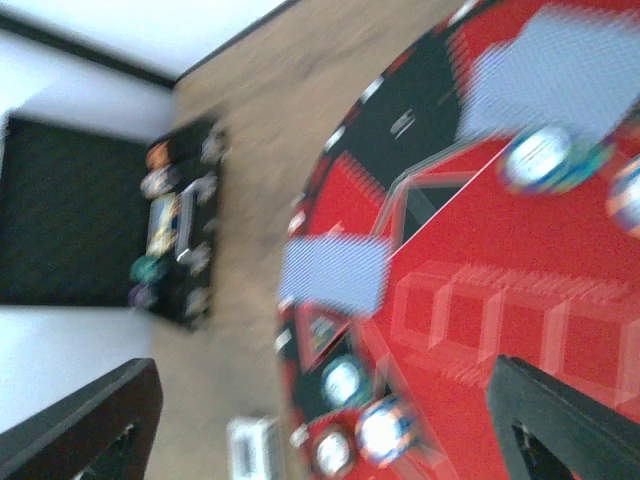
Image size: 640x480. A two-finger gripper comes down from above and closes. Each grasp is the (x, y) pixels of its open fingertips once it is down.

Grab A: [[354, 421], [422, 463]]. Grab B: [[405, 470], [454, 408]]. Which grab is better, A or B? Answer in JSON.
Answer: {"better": "A", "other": "slips"}

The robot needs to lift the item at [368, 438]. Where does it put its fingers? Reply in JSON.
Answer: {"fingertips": [[354, 447], [429, 412]]}

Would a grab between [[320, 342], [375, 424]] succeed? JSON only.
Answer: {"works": false, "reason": "blocked"}

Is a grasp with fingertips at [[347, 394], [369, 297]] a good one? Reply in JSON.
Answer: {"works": false, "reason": "finger_hits_object"}

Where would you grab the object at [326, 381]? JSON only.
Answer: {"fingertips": [[341, 344], [359, 424]]}

